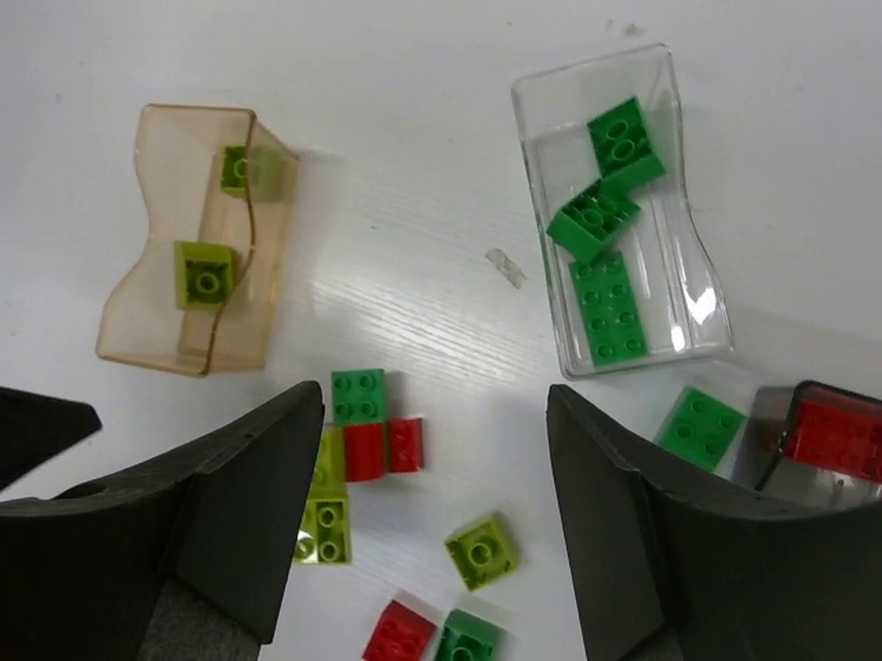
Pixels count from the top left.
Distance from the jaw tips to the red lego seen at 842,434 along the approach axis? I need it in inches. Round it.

That'd be 2 in.

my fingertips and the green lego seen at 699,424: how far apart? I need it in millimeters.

Looks like 200 mm.

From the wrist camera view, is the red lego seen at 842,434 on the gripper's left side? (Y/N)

N.

